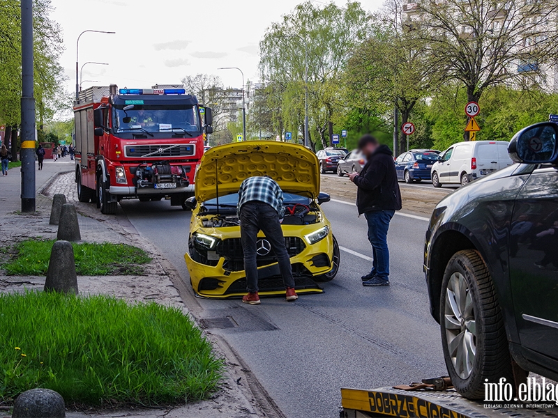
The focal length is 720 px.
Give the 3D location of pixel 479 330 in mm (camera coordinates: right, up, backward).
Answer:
(981, -596, -3520)

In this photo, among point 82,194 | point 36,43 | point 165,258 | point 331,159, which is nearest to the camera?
point 165,258

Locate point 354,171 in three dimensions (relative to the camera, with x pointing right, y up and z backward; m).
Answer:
(0.84, 0.41, -7.99)

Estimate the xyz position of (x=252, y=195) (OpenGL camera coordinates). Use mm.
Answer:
(-292, 148, -7825)

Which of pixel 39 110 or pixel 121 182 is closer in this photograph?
pixel 121 182

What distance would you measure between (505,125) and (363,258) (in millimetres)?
40846

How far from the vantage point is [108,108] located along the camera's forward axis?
60.2 ft

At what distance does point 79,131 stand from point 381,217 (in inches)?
659

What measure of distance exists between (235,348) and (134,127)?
12837 mm

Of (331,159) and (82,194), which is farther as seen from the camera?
(331,159)

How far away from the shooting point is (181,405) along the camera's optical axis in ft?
14.7

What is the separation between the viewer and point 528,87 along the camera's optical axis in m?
36.5

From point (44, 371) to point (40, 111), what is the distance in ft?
164

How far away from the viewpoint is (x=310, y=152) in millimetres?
9070

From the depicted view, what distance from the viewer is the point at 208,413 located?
4348 millimetres

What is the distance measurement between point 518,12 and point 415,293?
3112 cm

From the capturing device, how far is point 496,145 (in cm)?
2702

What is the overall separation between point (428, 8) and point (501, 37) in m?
4.47

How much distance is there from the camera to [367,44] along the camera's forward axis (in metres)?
42.7

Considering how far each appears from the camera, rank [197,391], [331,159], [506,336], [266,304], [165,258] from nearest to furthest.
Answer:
1. [506,336]
2. [197,391]
3. [266,304]
4. [165,258]
5. [331,159]

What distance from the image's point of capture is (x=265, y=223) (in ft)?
25.9

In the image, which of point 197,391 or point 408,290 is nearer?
point 197,391

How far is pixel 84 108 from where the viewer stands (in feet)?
72.3
